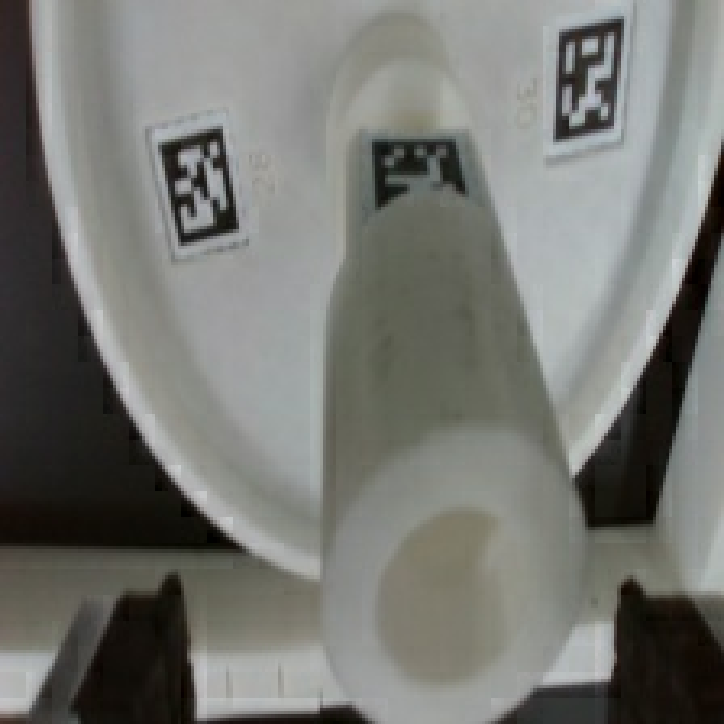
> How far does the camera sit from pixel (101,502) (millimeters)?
Around 202 millimeters.
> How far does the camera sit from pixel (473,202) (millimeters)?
Around 102 millimeters.
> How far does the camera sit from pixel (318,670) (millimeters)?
Around 206 millimeters.
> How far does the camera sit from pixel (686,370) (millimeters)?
Around 205 millimeters.
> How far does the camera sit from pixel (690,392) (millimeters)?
Around 207 millimeters.
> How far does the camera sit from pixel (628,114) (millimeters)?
Around 166 millimeters.
